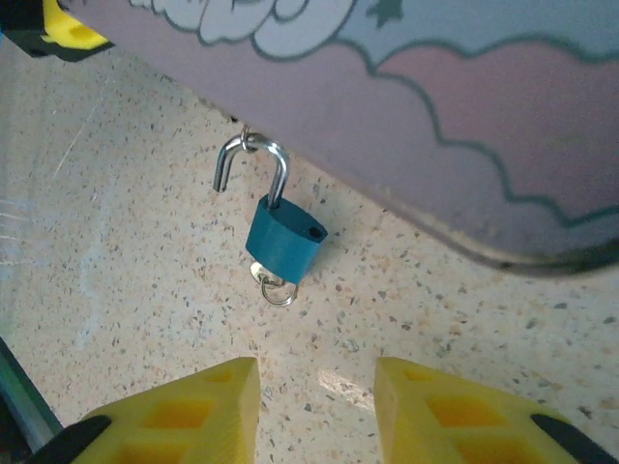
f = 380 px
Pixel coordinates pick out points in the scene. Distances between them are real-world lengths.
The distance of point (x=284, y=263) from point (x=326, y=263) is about 2.3 cm.
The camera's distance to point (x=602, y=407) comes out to 8.7 cm.
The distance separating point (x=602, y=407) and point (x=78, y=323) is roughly 26.3 cm.
